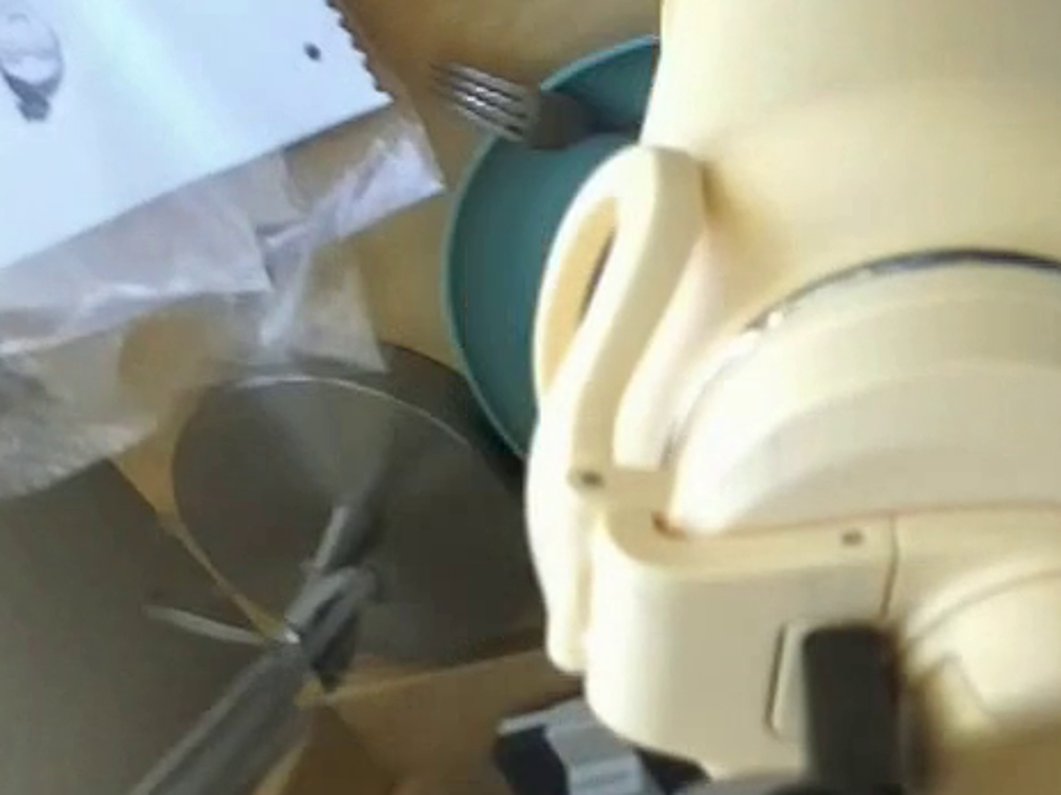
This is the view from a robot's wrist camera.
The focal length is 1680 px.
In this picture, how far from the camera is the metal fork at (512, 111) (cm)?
61.7
